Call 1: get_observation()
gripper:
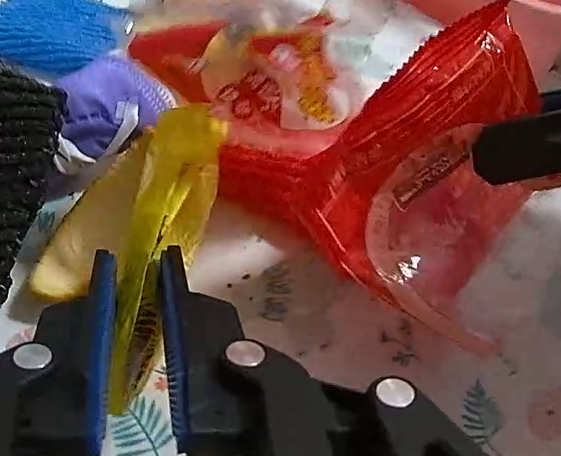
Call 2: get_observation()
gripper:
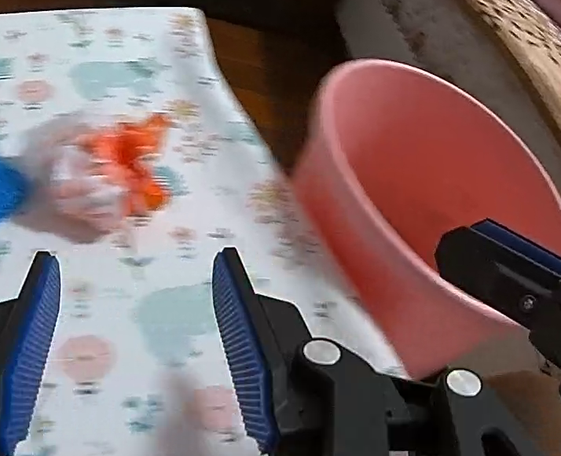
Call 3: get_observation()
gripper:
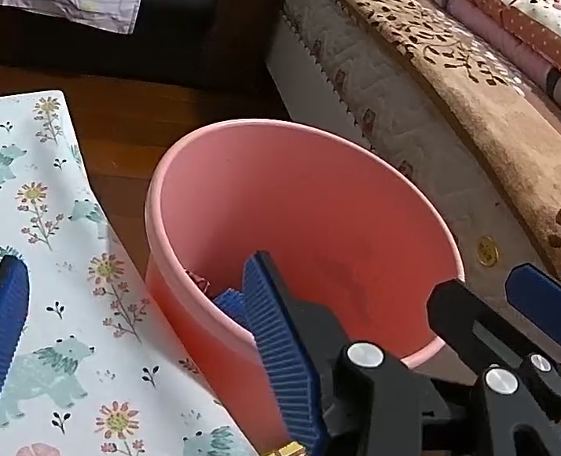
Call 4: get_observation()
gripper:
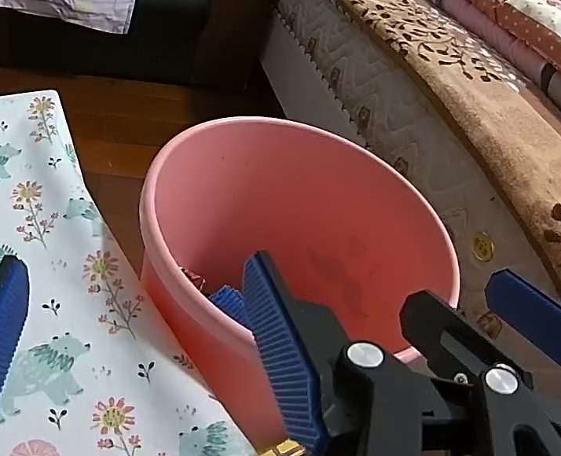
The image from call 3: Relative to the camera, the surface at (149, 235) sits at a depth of 10 inches.
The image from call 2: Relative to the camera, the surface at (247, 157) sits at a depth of 11 inches.
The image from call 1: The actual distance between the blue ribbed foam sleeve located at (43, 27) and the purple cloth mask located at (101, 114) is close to 4 inches.
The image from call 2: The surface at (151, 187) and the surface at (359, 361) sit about 7 inches from each other.
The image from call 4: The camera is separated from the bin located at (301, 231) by 18 inches.
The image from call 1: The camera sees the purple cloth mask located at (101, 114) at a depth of 6 inches.
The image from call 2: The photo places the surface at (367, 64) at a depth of 14 inches.
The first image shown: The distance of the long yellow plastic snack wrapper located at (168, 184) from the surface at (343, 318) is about 3 inches.
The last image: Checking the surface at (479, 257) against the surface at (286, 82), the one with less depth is the surface at (479, 257).
